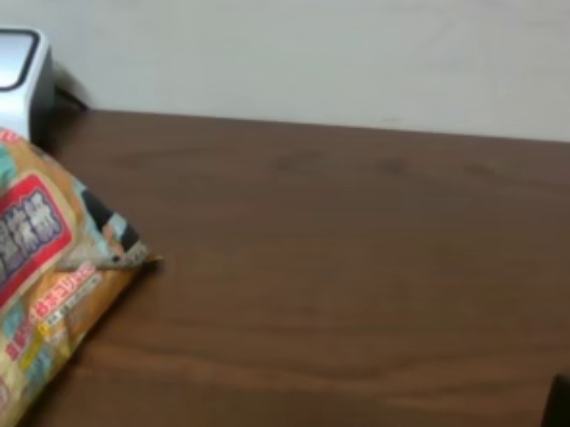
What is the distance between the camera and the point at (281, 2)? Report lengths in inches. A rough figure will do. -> 22 inches
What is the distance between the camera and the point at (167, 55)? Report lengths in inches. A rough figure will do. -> 23 inches
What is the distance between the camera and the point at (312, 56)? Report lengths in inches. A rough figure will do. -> 23 inches
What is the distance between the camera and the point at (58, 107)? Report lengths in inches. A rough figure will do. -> 24 inches
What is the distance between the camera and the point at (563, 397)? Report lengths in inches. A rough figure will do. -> 4 inches
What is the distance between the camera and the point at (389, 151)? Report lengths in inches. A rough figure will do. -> 23 inches
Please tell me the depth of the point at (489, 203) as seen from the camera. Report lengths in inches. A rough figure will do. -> 20 inches
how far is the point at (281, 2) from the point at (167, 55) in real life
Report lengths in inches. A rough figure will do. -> 5 inches
